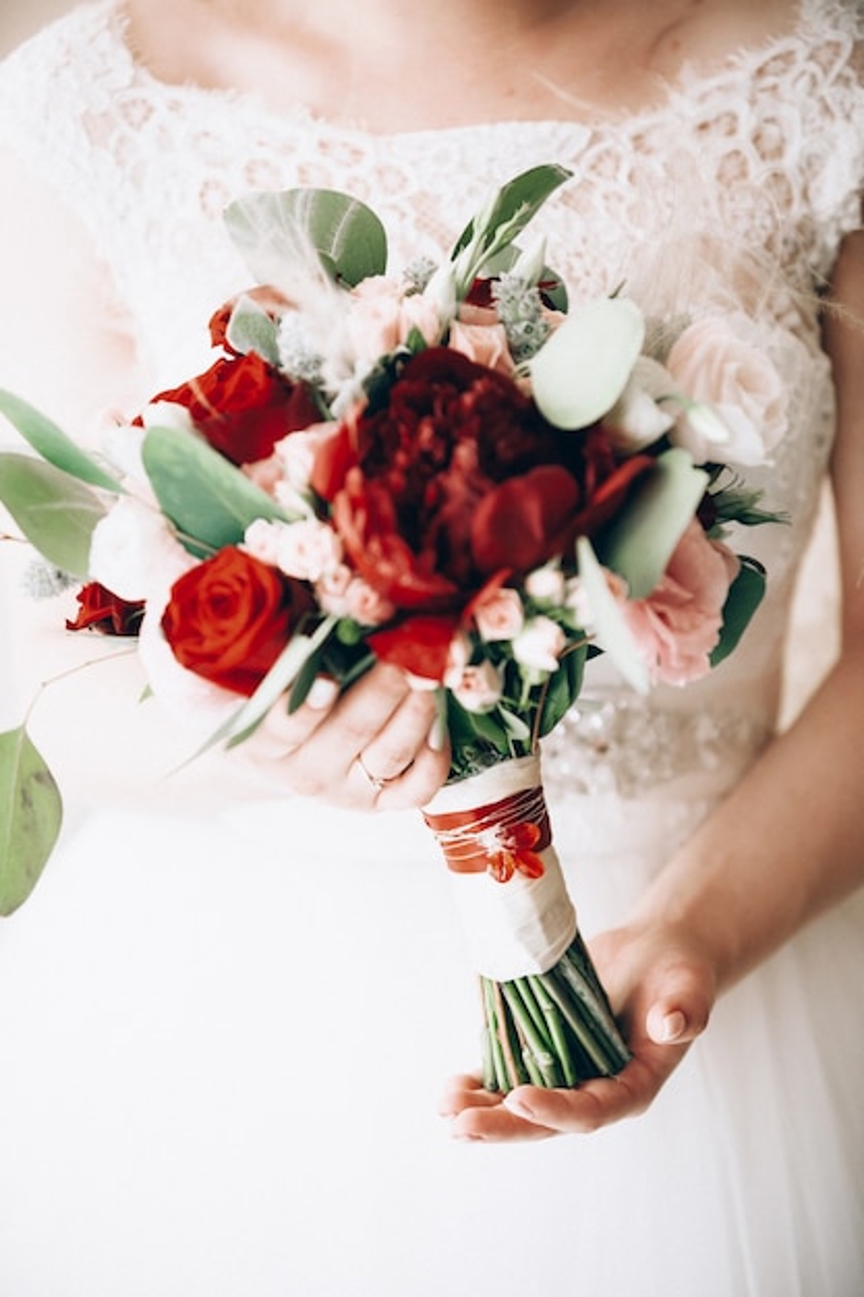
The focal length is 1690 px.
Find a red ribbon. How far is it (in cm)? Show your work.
Location: (494, 838)
Endpoints: (438, 840), (550, 838)
Size in the image = √((550 − 438)² + (840 − 838)²) = 112 px
Actual size ≈ 5.0 cm
Depth = focal length × actual size / size in the image = 1690 × 5.0 / 112 = 75.4 cm
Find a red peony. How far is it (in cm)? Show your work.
Location: (463, 481)
Endpoints: (318, 490), (649, 465)
Size in the image = √((649 − 318)² + (490 − 465)²) = 332 px
Actual size ≈ 11.8 cm
Depth = focal length × actual size / size in the image = 1690 × 11.8 / 332 = 60.1 cm
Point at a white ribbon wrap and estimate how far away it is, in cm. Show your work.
Location: (512, 904)
Endpoints: (485, 771), (525, 974)
Size in the image = √((525 − 485)² + (974 − 771)²) = 207 px
Actual size ≈ 9.3 cm
Depth = focal length × actual size / size in the image = 1690 × 9.3 / 207 = 75.9 cm
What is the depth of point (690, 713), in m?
0.983
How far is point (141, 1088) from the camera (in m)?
0.902
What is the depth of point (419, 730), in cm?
69.7
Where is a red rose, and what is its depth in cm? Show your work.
Location: (245, 407)
Endpoints: (154, 396), (320, 417)
Size in the image = √((320 − 154)² + (417 − 396)²) = 167 px
Actual size ≈ 6.3 cm
Depth = focal length × actual size / size in the image = 1690 × 6.3 / 167 = 63.8 cm
